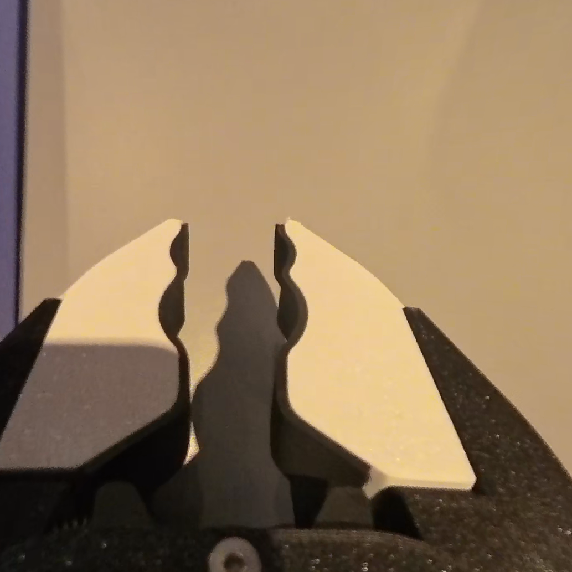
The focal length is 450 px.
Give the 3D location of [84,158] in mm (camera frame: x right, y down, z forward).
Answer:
(-87, -56, 178)

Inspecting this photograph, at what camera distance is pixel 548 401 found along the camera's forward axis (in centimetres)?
19.4

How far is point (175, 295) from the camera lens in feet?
0.324

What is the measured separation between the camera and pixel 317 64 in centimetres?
23.4

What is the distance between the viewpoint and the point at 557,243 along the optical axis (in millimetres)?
228

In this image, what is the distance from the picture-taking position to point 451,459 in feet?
0.226

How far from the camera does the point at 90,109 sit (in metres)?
0.187

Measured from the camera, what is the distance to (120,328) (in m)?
0.082

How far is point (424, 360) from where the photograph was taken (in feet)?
0.274

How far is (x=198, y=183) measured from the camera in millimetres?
188

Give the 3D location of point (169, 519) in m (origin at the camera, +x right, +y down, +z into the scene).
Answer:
(-0.038, 0.072, 0.142)

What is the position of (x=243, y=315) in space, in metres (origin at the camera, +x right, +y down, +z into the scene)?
(-0.018, 0.010, 0.173)
